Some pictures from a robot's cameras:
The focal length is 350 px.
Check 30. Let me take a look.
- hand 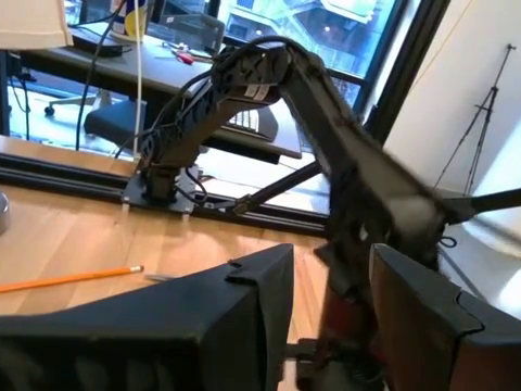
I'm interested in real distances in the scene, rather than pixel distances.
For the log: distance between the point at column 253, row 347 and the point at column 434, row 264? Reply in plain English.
Between the point at column 253, row 347 and the point at column 434, row 264, the distance is 23.9 cm.
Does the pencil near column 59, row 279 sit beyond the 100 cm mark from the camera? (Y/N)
N
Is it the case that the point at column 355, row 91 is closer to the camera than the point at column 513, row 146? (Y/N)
N
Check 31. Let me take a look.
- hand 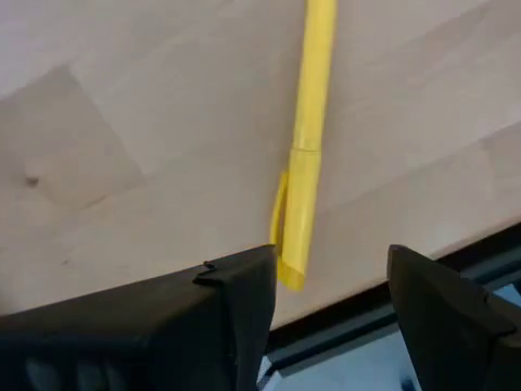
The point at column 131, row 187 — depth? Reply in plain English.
The distance between the lens and the point at column 131, row 187 is 11.8 cm.
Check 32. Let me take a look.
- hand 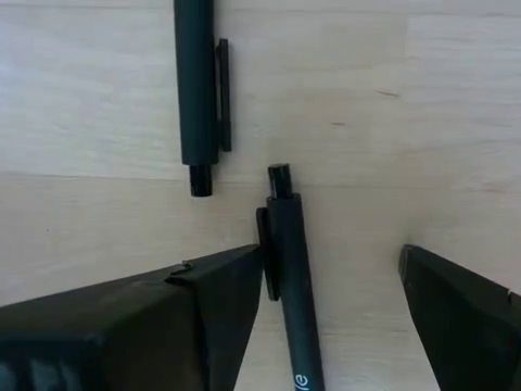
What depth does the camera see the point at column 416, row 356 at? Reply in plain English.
Relative to the camera, the point at column 416, row 356 sits at a depth of 11.3 cm.
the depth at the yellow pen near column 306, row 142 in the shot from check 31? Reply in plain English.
The range from the camera to the yellow pen near column 306, row 142 in the shot from check 31 is 11.1 cm.
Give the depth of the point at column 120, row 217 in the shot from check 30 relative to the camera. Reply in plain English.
Looking through the camera, the point at column 120, row 217 in the shot from check 30 is about 63.3 cm away.
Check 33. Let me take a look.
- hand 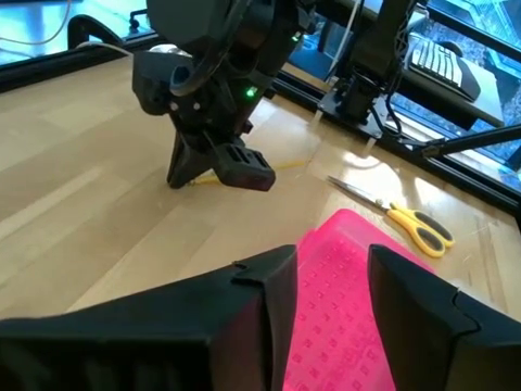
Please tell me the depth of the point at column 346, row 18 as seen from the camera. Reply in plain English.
The depth of the point at column 346, row 18 is 84.8 cm.
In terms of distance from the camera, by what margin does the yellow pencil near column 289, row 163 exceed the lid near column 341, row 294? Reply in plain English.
Taking the lid near column 341, row 294 as the reference, the yellow pencil near column 289, row 163 is farther away by 15.3 cm.
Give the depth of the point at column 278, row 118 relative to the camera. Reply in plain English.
The camera is separated from the point at column 278, row 118 by 58.0 cm.
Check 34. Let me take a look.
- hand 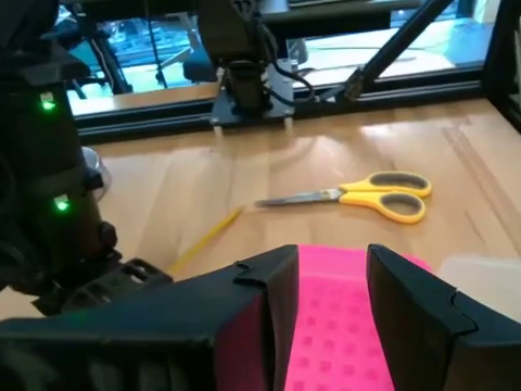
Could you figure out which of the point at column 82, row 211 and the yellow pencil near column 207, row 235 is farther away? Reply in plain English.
In terms of distance to the camera, between the point at column 82, row 211 and the yellow pencil near column 207, row 235 the larger belongs to the yellow pencil near column 207, row 235.
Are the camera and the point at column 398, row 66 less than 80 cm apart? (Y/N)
Y
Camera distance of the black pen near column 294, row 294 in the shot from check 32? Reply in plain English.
The depth of the black pen near column 294, row 294 in the shot from check 32 is 10.7 cm.
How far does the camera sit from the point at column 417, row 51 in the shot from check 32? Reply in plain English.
Relative to the camera, the point at column 417, row 51 in the shot from check 32 sits at a depth of 9.4 cm.
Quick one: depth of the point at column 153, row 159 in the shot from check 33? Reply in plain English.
The distance between the camera and the point at column 153, row 159 in the shot from check 33 comes out to 41.0 cm.
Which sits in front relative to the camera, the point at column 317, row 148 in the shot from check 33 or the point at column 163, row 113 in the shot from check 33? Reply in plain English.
In the depth comparison of the point at column 317, row 148 in the shot from check 33 and the point at column 163, row 113 in the shot from check 33, the closer one is the point at column 163, row 113 in the shot from check 33.
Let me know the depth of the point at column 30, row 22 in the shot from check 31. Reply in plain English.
The estimated depth of the point at column 30, row 22 in the shot from check 31 from the camera is 9.9 cm.
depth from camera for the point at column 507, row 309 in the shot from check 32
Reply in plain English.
From the lens, the point at column 507, row 309 in the shot from check 32 is about 6.2 cm away.
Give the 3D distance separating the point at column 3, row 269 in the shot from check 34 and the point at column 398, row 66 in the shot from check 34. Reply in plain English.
Going straight from the point at column 3, row 269 in the shot from check 34 to the point at column 398, row 66 in the shot from check 34 covers 58.2 cm.
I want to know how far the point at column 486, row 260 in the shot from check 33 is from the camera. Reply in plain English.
The distance between the lens and the point at column 486, row 260 in the shot from check 33 is 47.4 cm.
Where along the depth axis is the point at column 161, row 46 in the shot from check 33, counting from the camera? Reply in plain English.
Relative to the camera, the point at column 161, row 46 in the shot from check 33 sits at a depth of 59.0 cm.
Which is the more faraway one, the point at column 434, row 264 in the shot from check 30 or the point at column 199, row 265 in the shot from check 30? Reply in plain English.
Out of the point at column 434, row 264 in the shot from check 30 and the point at column 199, row 265 in the shot from check 30, the one further from the camera is the point at column 199, row 265 in the shot from check 30.
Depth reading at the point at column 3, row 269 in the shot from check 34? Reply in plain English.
The scene depth at the point at column 3, row 269 in the shot from check 34 is 20.4 cm.
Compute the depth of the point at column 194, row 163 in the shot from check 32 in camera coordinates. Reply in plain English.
The point at column 194, row 163 in the shot from check 32 appears at a camera distance of 10.2 cm.
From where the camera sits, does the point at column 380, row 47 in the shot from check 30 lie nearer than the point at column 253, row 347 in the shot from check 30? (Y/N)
N
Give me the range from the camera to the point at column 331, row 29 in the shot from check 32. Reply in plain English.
The camera is separated from the point at column 331, row 29 in the shot from check 32 by 9.5 cm.
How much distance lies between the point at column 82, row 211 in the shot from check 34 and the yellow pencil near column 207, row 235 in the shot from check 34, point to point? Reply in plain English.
A straight line from the point at column 82, row 211 in the shot from check 34 to the yellow pencil near column 207, row 235 in the shot from check 34 would be 16.3 cm long.
